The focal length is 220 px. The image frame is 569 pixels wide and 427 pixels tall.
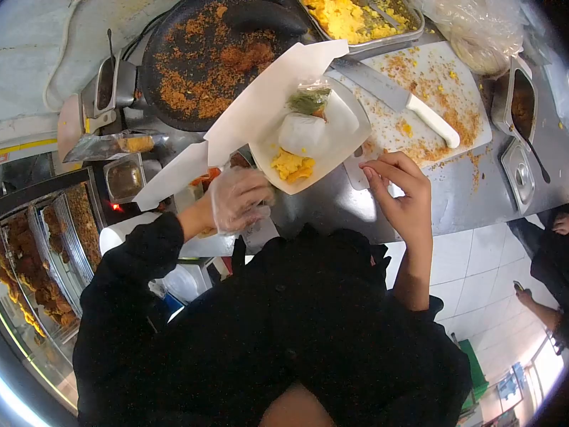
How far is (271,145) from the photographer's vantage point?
0.410 m

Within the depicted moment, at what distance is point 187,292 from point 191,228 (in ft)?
1.189

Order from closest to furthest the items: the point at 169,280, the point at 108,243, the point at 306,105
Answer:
1. the point at 306,105
2. the point at 108,243
3. the point at 169,280

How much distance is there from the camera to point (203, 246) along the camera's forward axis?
66.5 centimetres

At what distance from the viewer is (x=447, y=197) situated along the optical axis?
36.5 cm

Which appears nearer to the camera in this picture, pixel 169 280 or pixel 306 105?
pixel 306 105

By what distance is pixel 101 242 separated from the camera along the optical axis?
14.82 inches

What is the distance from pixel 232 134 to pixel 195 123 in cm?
12.0

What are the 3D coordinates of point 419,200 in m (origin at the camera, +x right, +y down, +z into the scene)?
(0.152, -0.014, 0.211)

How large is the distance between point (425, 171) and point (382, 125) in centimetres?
12.8

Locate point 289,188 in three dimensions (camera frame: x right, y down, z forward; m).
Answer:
(0.008, -0.044, 0.392)

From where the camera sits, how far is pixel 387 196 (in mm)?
237

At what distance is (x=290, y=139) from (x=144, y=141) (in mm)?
334

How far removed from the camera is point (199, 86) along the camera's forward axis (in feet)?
1.189

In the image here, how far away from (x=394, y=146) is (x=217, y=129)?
312mm

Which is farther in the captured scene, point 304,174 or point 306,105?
point 304,174

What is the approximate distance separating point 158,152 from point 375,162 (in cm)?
55.1

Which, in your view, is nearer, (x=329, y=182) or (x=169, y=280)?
(x=329, y=182)

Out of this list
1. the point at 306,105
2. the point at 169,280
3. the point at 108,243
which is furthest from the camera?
the point at 169,280

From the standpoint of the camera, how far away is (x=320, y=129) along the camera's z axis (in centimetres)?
34.9

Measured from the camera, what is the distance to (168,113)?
0.369 meters

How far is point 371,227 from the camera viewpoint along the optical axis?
43.6 cm

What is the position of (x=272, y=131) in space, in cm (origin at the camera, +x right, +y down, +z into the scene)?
(-2.2, -15.3, 39.1)
